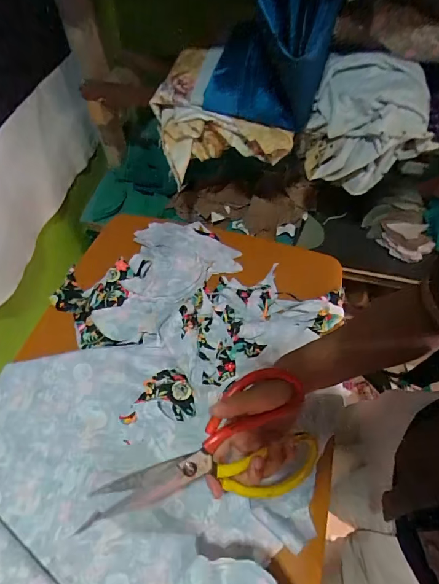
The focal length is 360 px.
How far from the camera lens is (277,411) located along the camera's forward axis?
34.8cm

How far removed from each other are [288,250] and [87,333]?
0.399 meters

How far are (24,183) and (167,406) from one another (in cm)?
54.5

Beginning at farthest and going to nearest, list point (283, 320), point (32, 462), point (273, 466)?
1. point (283, 320)
2. point (32, 462)
3. point (273, 466)

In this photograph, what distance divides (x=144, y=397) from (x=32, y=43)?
2.111 ft

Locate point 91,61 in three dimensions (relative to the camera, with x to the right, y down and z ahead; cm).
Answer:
(-29.9, -53.7, 83.1)

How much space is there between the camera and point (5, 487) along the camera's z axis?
1.513ft

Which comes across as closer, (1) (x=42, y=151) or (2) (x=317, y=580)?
(2) (x=317, y=580)

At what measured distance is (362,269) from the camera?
0.775 metres

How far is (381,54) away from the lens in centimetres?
53.6

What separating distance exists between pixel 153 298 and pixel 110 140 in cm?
49.1

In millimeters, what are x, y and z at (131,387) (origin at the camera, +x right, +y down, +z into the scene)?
(-127, 138, 519)

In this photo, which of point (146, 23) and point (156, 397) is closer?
point (156, 397)

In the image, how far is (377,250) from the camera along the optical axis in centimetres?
78.3

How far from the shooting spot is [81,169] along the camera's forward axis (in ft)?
3.091

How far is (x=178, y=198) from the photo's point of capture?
2.764ft

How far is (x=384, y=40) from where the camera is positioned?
53.6cm

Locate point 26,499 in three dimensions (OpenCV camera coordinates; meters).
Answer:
(-0.243, 0.262, 0.453)

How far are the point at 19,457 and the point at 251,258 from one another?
495 mm

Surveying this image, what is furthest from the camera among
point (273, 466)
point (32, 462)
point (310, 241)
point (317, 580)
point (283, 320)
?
point (310, 241)

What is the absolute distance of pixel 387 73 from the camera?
55.3 centimetres

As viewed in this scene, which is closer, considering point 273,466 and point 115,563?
point 273,466

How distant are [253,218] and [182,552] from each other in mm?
661
